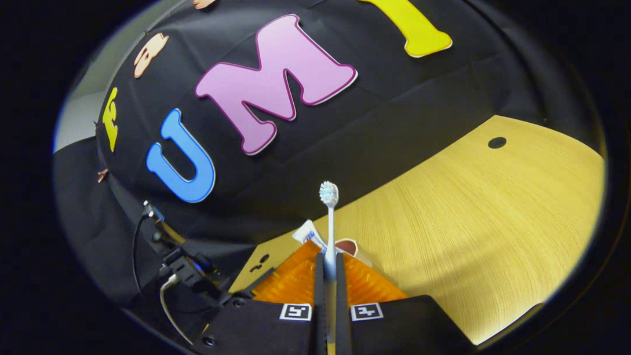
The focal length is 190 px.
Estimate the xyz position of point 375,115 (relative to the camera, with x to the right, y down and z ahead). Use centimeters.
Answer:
(14.3, -17.0, 41.2)

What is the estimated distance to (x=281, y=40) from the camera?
330 millimetres

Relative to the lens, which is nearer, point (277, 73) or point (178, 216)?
point (277, 73)

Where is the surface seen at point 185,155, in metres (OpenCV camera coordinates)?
(-0.427, -0.078, 0.499)

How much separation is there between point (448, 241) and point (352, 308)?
257 mm

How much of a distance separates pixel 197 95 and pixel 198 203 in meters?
0.442

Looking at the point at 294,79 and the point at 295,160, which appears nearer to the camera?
the point at 294,79

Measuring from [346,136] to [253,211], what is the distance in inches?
16.75

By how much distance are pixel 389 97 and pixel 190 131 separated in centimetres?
56.8

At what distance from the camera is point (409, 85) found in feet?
1.170

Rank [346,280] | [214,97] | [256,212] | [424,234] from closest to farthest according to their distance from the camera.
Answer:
[346,280]
[424,234]
[214,97]
[256,212]

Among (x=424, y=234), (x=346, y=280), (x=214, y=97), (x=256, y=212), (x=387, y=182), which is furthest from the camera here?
(x=256, y=212)

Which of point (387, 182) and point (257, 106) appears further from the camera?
point (387, 182)

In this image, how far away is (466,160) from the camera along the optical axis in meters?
0.334

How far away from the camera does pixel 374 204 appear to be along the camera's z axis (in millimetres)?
484

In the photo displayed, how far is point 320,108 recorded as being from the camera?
0.414m

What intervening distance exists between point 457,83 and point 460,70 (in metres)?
0.049

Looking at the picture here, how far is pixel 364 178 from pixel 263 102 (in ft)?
1.171

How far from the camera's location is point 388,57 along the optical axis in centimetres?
32.7

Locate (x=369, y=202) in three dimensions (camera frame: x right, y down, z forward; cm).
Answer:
(15.3, 8.1, 50.7)

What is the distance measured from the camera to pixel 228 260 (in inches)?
29.85

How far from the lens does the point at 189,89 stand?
39.9cm

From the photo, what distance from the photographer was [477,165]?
0.294m
